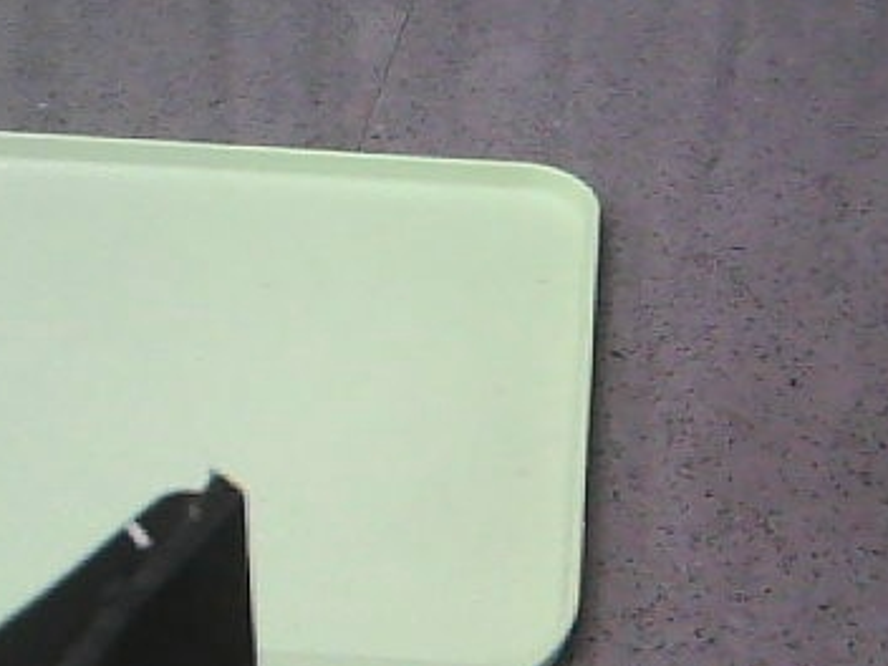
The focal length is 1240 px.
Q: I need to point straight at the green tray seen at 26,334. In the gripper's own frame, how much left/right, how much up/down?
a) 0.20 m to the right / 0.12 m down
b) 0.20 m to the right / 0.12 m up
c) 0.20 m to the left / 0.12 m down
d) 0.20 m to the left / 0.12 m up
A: c
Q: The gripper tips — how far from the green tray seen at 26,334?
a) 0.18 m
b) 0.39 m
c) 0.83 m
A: b
